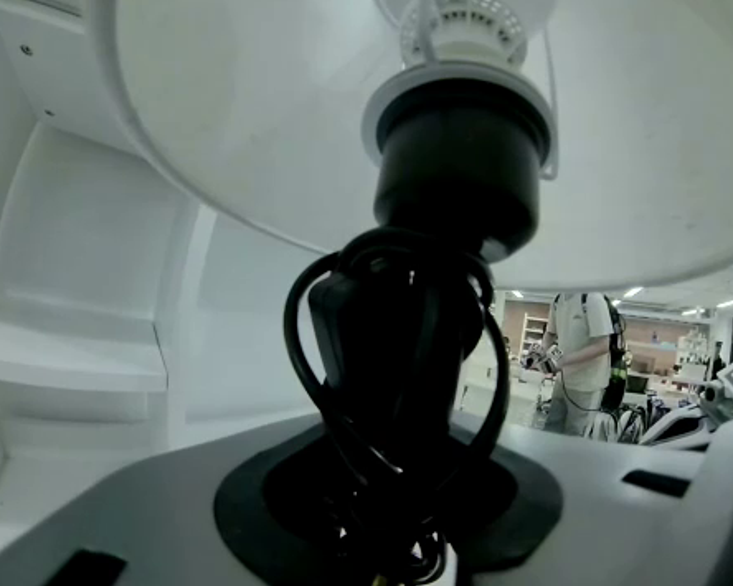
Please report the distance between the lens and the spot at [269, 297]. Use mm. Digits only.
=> 481
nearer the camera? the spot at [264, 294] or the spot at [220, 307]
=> spot at [220, 307]
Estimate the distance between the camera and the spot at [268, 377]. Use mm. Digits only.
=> 485
